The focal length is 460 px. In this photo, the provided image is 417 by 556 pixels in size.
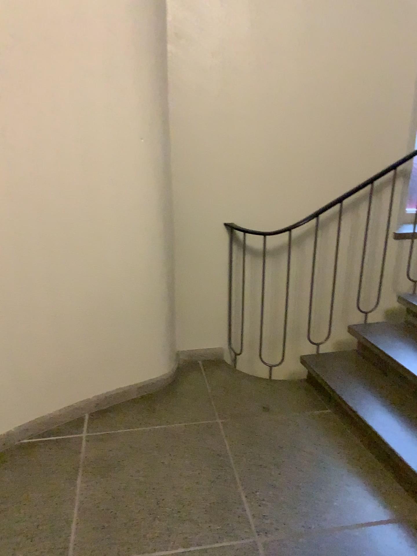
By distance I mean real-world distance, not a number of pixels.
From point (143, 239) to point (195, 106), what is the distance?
81cm

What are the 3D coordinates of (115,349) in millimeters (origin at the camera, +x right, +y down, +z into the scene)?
(-500, 421, 2484)

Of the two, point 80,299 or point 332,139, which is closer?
point 80,299

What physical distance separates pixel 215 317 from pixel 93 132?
138 cm

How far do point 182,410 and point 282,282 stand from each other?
1.04 meters

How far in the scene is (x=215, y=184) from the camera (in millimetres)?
2705

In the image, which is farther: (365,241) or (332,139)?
(365,241)

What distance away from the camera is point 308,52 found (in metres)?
2.57

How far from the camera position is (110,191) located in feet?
7.32

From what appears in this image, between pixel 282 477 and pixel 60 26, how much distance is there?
2145 mm

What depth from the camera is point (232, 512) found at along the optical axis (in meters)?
1.81

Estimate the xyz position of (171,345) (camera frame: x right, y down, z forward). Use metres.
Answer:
(-0.23, 0.46, 2.88)

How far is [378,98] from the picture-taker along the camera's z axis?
272 cm

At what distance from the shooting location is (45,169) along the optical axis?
2.03 m

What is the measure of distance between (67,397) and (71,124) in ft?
4.47

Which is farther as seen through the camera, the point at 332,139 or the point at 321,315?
the point at 321,315

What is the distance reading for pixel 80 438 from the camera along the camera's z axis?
7.31ft

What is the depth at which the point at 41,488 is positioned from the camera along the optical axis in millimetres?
1922

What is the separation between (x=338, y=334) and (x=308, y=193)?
103 cm

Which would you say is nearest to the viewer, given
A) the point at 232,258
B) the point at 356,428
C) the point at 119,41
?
the point at 119,41

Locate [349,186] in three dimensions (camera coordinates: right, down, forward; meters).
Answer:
(0.89, -0.53, 2.87)

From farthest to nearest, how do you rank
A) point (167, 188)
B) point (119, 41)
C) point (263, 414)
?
point (167, 188)
point (263, 414)
point (119, 41)

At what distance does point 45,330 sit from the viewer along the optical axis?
2.21 m
